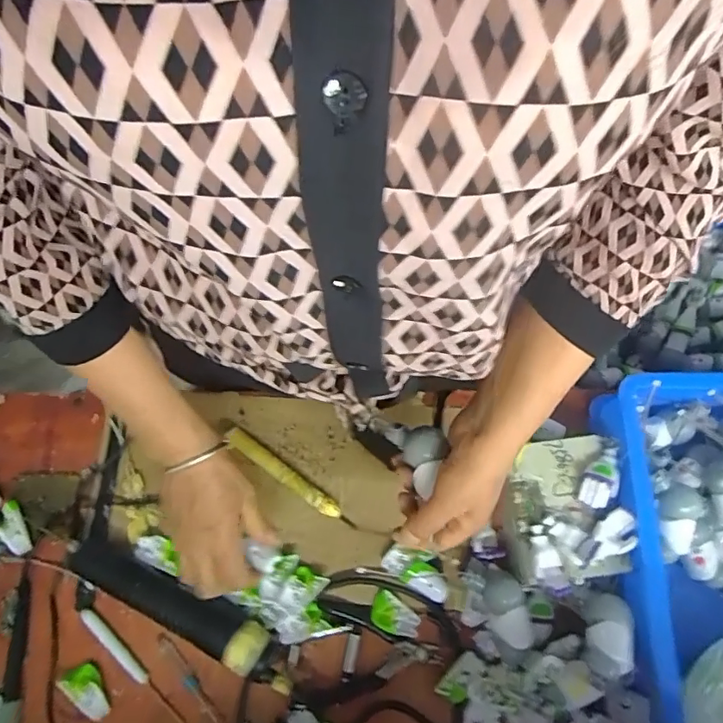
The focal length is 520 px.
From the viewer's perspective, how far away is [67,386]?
761mm

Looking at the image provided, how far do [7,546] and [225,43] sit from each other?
1.716ft

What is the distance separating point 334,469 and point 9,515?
0.979 ft

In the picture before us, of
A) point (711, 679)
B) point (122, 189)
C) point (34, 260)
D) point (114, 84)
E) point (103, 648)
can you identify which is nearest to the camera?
point (114, 84)

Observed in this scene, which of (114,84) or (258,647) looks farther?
(258,647)

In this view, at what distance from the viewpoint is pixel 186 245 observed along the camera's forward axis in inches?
6.80

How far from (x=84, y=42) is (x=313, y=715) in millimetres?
505

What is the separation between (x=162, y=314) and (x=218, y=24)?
0.18 metres

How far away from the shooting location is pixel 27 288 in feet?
0.99

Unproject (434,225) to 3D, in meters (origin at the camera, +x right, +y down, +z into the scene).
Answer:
(0.022, -0.040, 0.154)

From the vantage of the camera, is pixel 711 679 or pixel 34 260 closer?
pixel 34 260

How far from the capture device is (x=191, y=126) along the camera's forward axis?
12.9 cm

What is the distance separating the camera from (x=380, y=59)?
12.7 cm

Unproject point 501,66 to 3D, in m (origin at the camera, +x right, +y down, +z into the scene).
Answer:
(0.033, -0.070, 0.122)

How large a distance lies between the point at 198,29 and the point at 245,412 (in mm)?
443

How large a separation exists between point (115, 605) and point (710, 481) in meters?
0.57

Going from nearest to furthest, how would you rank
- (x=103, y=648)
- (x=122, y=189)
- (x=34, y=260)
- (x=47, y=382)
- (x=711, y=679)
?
(x=122, y=189) < (x=34, y=260) < (x=711, y=679) < (x=103, y=648) < (x=47, y=382)

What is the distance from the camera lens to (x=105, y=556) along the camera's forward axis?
47.8 centimetres

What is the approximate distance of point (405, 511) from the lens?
16.31 inches

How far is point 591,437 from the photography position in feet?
1.58

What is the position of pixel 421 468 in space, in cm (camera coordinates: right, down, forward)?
(4.8, 8.6, 41.2)

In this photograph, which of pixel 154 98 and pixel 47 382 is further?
pixel 47 382

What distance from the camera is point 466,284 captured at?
0.18m
